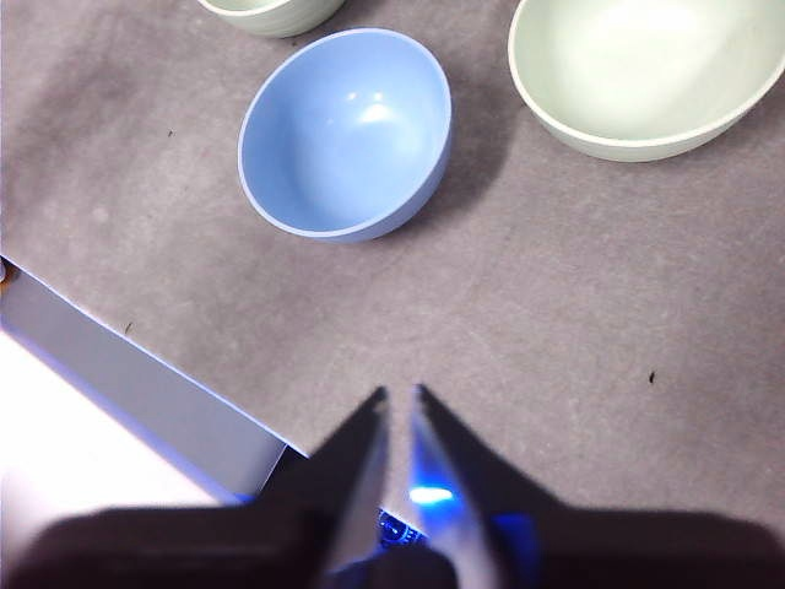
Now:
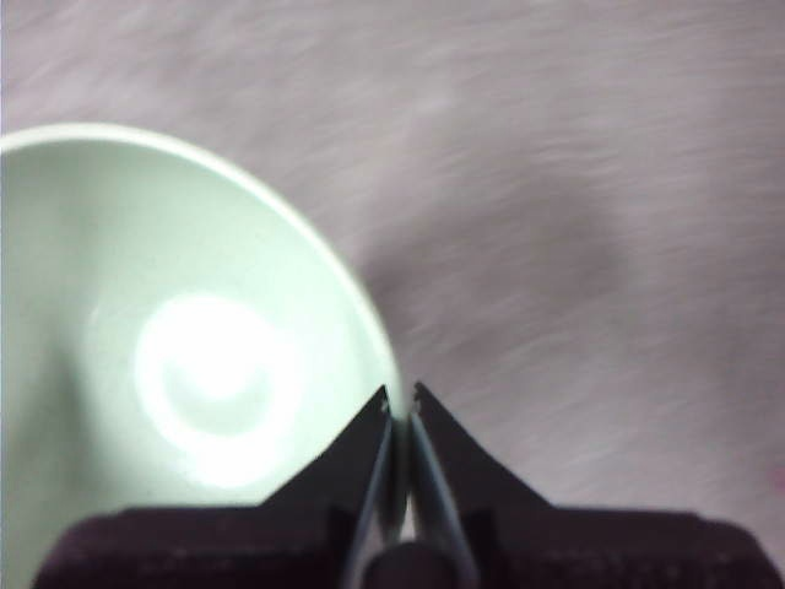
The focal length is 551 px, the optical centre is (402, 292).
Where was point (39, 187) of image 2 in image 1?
out of view
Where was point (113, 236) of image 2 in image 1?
out of view
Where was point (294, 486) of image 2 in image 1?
on the gripper
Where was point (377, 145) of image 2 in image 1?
out of view
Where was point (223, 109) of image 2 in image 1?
out of view
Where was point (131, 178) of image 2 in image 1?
out of view
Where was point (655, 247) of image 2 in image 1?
out of view
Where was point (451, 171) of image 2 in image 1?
out of view
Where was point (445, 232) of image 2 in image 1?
out of view
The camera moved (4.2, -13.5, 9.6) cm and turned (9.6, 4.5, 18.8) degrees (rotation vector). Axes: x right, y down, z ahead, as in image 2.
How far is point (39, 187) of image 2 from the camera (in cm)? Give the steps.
Same point in image 1: out of view, so can't triangulate
Depth by eye ~ 14.0 cm
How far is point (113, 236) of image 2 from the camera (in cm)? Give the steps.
Same point in image 1: out of view, so can't triangulate
Depth by eye ~ 15.7 cm
